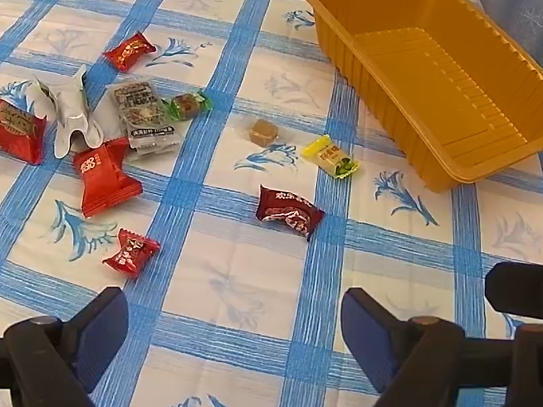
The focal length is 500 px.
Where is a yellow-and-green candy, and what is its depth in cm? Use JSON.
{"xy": [330, 155], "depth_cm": 41.7}
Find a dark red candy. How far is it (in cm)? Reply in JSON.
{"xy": [290, 212], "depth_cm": 36.9}
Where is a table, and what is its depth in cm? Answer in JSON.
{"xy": [221, 342], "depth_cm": 31.5}
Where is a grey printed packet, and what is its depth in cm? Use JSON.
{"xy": [144, 117], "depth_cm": 40.7}
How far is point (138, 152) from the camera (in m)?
0.400
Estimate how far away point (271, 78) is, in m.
0.491
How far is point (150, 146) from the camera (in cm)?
39.9
